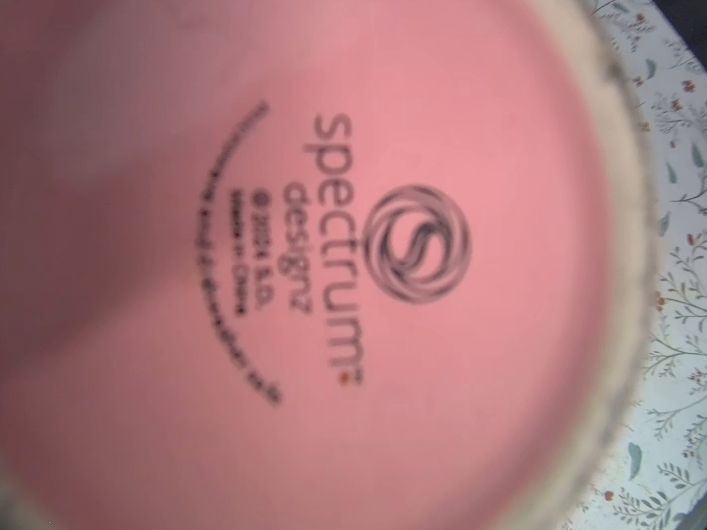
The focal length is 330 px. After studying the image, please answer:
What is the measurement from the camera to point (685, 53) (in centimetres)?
44.5

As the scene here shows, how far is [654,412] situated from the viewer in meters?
0.33

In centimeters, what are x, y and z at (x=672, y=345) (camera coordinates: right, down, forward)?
(29.1, 6.8, 35.3)

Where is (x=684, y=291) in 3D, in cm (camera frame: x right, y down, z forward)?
(31.6, 2.2, 37.0)

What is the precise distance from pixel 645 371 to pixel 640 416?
38 mm

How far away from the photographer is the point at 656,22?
17.47 inches

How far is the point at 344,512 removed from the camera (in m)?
0.04

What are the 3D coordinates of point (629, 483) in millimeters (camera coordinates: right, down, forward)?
(223, 167, 313)

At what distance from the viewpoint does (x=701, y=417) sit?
13.62 inches

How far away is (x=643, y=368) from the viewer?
1.114ft

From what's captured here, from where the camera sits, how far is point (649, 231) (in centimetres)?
37.4

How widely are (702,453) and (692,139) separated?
0.987ft

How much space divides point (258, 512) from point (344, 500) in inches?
0.41

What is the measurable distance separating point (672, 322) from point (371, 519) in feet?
1.42

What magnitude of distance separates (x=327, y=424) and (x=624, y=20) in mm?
579

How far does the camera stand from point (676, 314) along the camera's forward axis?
362 mm

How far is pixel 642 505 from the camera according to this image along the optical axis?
31.2 cm
